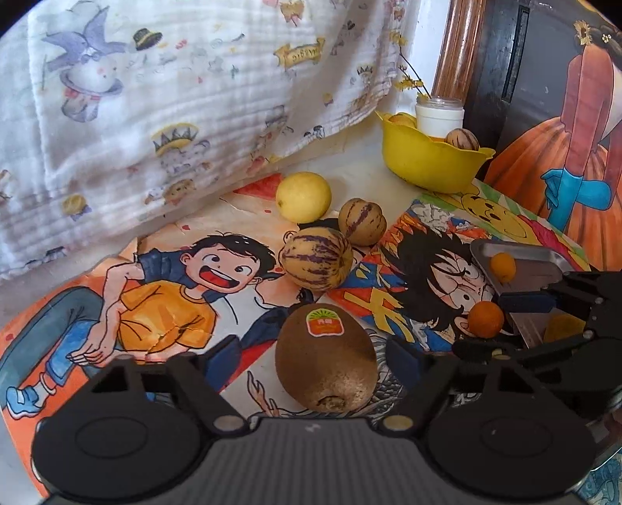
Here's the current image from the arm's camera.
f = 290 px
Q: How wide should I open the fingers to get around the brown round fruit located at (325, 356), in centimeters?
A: Looks like 5.1 centimeters.
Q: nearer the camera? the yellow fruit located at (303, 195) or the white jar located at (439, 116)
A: Closer: the yellow fruit
